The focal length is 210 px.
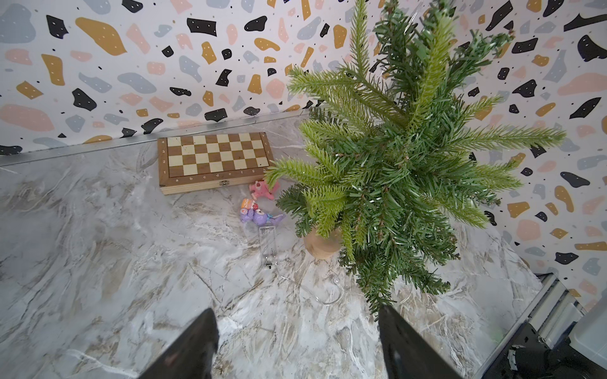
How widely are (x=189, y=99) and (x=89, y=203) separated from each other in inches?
10.85

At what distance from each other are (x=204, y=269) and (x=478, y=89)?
0.842 m

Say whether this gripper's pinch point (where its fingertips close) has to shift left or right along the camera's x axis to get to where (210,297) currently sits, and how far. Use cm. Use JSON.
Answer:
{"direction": "left", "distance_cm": 15.7}

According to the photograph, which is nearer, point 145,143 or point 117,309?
point 117,309

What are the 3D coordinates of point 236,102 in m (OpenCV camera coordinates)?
(-0.167, -0.232, 0.558)

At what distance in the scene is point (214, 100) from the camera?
1.717 feet

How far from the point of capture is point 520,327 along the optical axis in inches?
19.16

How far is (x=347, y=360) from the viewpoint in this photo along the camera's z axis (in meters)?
0.377

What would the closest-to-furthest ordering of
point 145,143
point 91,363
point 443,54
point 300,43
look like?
point 443,54
point 91,363
point 145,143
point 300,43

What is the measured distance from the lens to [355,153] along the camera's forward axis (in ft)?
0.677

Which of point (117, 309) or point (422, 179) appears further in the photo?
point (117, 309)

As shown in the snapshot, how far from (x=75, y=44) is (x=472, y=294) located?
89.0cm

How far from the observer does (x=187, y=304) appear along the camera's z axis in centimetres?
35.8

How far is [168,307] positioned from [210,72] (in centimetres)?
44.2

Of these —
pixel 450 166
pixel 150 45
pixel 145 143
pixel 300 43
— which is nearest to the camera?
pixel 450 166

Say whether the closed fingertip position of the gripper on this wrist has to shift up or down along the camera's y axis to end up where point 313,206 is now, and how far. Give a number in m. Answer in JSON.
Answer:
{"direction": "up", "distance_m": 0.042}

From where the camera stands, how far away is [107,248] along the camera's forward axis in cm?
36.7

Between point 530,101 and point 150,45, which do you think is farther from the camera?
point 530,101

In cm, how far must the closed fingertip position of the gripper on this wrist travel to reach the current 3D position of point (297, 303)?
33.4

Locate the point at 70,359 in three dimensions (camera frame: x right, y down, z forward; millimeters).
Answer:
(-320, 211, 295)

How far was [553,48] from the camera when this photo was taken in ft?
1.604

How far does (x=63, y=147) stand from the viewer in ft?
1.418

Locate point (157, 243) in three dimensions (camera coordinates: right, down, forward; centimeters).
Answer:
(-26.1, 8.0, 38.9)

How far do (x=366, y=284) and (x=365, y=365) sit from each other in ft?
0.803

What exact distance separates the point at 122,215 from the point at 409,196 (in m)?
0.480

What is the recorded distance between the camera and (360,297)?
1.429 feet

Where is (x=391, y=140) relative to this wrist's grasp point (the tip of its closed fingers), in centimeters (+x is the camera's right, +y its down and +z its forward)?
(8.3, -9.9, 9.9)
